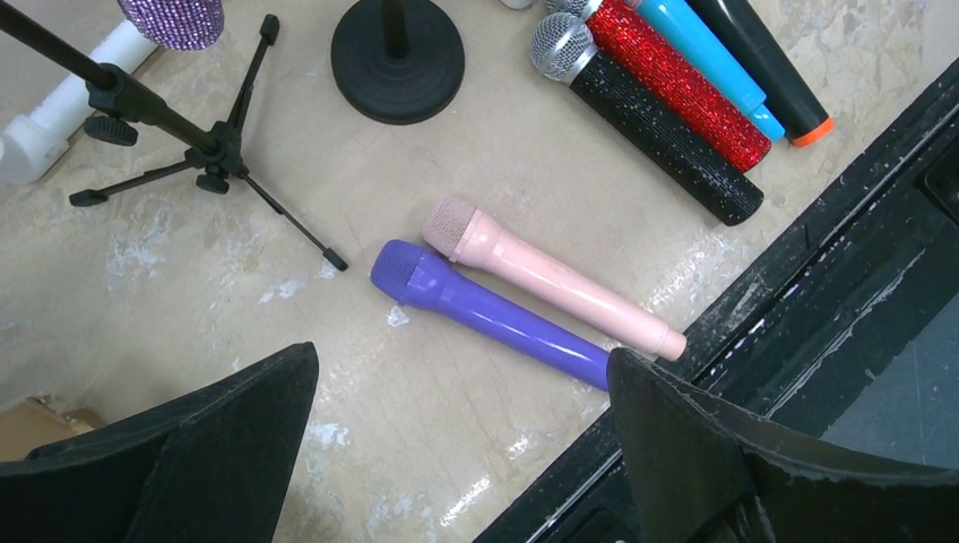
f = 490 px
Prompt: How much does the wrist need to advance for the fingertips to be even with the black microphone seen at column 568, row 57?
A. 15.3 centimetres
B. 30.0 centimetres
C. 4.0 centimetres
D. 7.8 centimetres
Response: B. 30.0 centimetres

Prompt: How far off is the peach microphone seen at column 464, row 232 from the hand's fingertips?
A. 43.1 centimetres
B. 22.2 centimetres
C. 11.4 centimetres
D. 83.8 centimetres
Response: B. 22.2 centimetres

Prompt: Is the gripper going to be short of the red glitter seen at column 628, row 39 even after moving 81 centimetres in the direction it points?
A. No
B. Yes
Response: A. No

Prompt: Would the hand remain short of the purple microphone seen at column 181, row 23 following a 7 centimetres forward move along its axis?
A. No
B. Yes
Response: B. Yes

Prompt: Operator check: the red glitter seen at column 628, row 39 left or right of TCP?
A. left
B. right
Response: B. right

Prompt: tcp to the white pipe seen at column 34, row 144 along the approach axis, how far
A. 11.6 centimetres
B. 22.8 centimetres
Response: B. 22.8 centimetres

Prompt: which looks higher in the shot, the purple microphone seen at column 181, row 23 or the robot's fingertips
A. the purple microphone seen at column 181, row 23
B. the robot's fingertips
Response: A. the purple microphone seen at column 181, row 23

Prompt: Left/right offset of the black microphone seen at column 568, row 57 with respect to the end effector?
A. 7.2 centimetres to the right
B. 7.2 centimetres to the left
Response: A. 7.2 centimetres to the right

